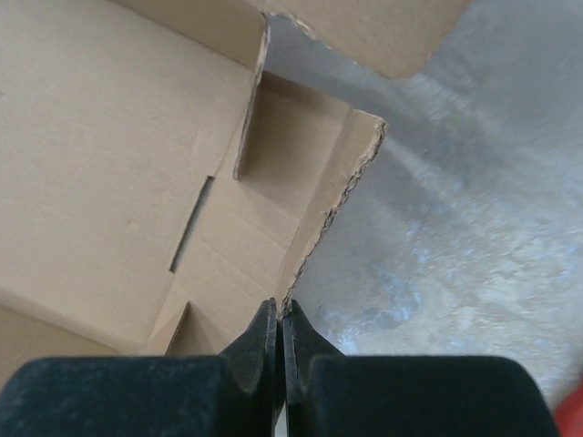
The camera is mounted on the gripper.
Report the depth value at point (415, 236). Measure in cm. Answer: Roughly 20.0 centimeters.
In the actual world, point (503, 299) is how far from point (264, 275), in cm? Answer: Roughly 11.8 centimeters.
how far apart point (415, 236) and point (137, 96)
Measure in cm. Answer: Roughly 16.3 centimeters.
